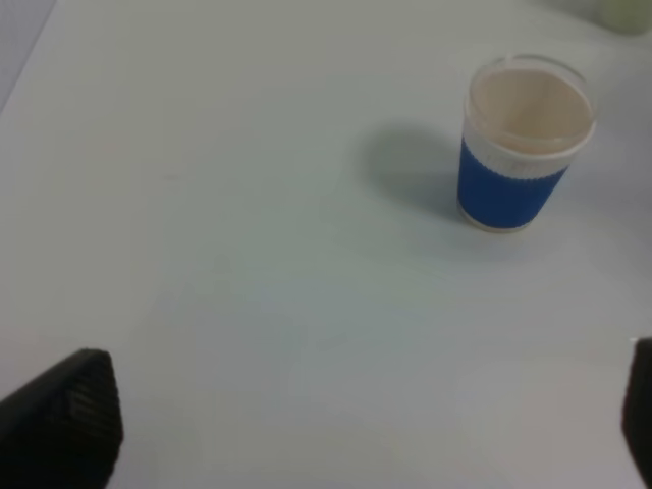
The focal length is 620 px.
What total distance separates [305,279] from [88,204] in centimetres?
15.5

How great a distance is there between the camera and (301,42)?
1.668ft

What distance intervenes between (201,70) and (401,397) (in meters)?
0.30

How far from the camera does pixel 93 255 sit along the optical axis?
38.3 cm

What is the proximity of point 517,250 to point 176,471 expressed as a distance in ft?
0.78

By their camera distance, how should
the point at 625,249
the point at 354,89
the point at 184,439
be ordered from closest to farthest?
the point at 184,439, the point at 625,249, the point at 354,89

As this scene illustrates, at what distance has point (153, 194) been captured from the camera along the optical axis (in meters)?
0.41

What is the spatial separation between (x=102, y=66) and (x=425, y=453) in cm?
38.1

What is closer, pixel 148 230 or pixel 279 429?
pixel 279 429

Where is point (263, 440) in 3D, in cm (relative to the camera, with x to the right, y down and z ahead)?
(-3.4, 9.7, 31.2)

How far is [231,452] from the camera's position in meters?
0.31

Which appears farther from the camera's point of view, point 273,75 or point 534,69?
point 273,75

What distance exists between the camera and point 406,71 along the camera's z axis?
0.49 meters

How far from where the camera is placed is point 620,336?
35.5cm

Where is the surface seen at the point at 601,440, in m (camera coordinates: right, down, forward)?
(0.137, 0.098, 0.317)

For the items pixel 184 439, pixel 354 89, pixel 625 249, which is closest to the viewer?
pixel 184 439

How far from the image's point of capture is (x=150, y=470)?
30.2 cm

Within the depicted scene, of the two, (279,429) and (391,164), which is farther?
(391,164)

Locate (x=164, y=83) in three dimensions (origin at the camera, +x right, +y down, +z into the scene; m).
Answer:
(-0.129, -0.128, 0.481)

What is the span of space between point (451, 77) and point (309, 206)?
0.17 metres

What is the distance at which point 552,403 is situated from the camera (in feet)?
1.08

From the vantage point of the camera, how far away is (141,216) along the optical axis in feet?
1.32

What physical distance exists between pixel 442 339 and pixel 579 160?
178 mm
